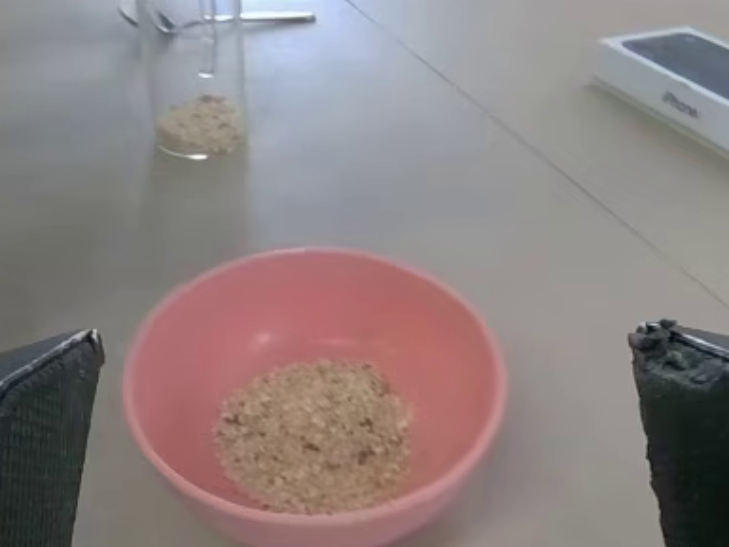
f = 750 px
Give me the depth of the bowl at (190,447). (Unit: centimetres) about 27.6 centimetres
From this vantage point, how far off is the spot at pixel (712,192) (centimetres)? about 46.2 centimetres
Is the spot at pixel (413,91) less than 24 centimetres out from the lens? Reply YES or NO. NO
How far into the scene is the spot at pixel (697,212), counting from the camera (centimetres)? about 44.4 centimetres
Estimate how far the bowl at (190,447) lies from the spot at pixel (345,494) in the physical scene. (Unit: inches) about 2.4 inches
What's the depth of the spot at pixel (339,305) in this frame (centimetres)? about 32.4 centimetres
